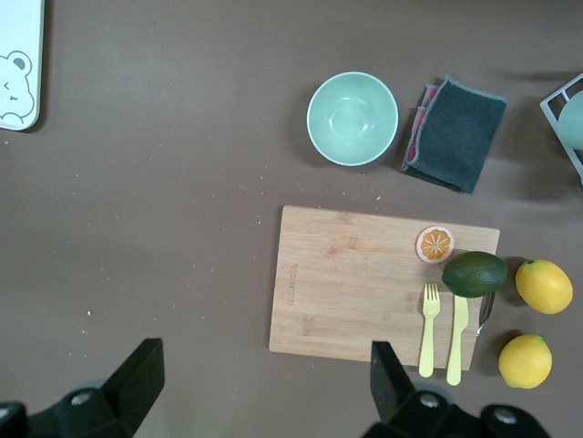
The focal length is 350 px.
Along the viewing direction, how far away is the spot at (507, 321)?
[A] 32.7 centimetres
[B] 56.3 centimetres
[B]
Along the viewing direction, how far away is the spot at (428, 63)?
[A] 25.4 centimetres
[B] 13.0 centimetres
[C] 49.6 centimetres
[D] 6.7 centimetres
[C]
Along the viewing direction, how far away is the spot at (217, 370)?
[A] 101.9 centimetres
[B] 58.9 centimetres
[B]
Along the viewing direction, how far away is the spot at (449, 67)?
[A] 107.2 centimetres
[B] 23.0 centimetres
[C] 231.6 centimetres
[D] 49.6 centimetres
[D]
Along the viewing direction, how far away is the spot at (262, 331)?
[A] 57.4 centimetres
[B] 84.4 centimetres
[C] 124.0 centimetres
[A]
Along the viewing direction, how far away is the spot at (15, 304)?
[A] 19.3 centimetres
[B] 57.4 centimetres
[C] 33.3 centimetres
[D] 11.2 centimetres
[B]
